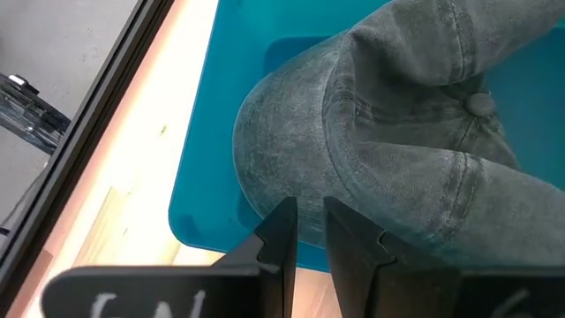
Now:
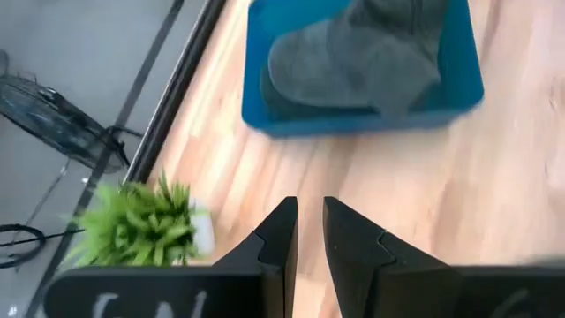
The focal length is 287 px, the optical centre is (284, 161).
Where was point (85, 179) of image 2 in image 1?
hidden
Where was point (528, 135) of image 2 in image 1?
out of view
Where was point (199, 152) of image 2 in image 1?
[128, 207]
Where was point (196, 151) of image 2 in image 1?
[123, 205]
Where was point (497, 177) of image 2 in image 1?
out of view
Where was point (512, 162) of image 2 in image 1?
out of view
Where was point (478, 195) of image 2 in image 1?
out of view
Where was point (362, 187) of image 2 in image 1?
out of view
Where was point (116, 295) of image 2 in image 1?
on the gripper
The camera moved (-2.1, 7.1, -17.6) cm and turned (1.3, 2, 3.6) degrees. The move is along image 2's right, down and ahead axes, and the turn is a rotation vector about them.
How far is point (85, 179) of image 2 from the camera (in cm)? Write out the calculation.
Match in image 1: hidden, so can't triangulate
Depth: about 151.6 cm
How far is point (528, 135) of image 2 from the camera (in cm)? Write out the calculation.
Match in image 1: out of view, so can't triangulate
Depth: about 33.0 cm
